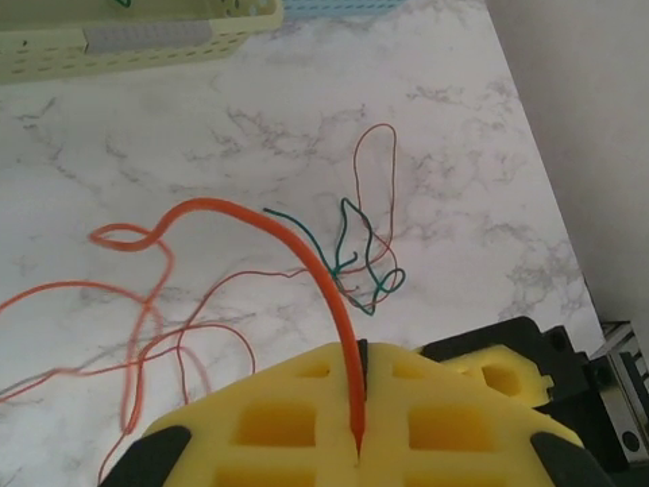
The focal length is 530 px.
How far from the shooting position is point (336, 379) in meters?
0.079

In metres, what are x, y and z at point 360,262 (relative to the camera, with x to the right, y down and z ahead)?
(0.034, 0.017, 0.479)

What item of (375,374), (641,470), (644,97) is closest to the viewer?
(375,374)

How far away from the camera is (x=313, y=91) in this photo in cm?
48.4

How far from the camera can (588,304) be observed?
2.166 ft

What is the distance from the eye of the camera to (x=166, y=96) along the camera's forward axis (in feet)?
1.336

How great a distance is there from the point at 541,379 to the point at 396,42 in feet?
1.565

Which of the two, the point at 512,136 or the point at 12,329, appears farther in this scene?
the point at 512,136

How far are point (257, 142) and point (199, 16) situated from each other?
0.113 meters

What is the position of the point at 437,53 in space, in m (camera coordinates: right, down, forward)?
(0.132, -0.220, 0.590)

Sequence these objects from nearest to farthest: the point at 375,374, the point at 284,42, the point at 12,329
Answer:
the point at 375,374 < the point at 12,329 < the point at 284,42

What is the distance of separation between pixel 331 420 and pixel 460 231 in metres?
0.510

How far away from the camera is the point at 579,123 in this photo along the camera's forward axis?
2.222 ft

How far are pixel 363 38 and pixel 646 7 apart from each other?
13.55 inches

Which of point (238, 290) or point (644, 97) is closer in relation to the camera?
point (238, 290)

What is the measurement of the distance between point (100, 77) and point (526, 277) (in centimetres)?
48.2

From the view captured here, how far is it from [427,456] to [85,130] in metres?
0.373

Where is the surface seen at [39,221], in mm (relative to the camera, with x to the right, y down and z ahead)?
(-183, -14, 348)

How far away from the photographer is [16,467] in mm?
322

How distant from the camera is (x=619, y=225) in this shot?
676 mm

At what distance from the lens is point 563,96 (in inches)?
26.96

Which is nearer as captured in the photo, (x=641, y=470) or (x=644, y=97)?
(x=641, y=470)

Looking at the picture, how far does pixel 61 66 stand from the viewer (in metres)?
0.344
